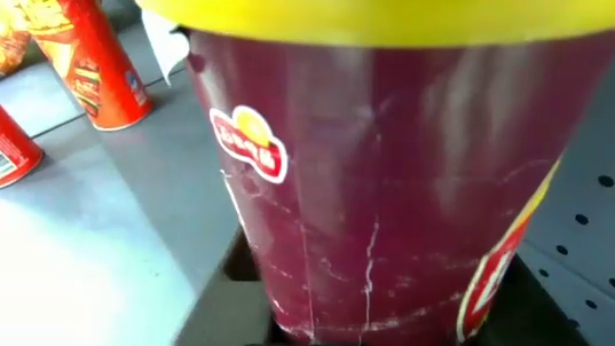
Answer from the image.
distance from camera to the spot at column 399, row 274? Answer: About 6 centimetres.
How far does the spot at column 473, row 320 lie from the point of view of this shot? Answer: About 7 centimetres.
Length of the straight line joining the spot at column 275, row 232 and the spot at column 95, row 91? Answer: About 38 centimetres.
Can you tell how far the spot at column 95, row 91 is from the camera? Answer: About 37 centimetres.
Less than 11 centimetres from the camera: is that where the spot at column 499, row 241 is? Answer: Yes.
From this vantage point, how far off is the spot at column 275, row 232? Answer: About 6 centimetres.
